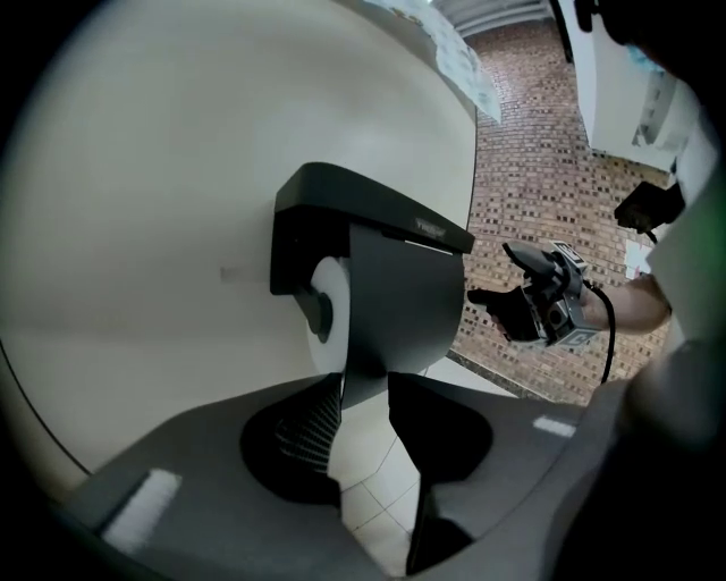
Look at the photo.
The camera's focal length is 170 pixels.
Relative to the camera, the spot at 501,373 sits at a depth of 126 cm.
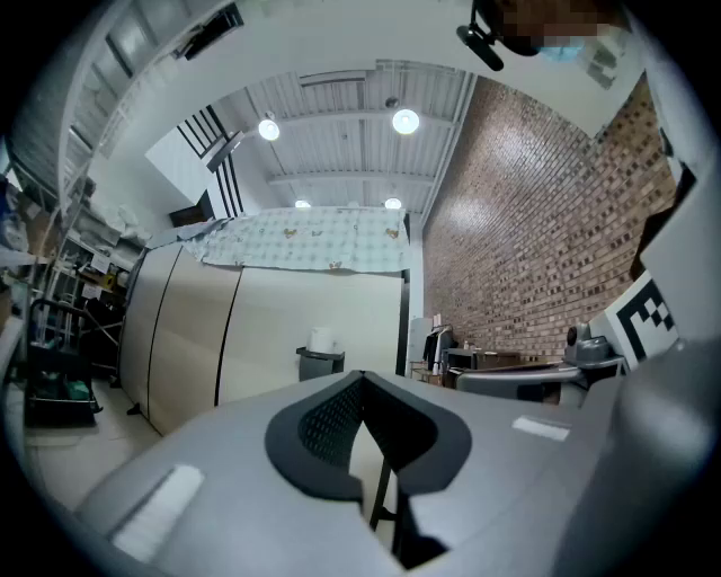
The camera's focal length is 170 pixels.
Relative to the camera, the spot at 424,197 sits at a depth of 497 cm.
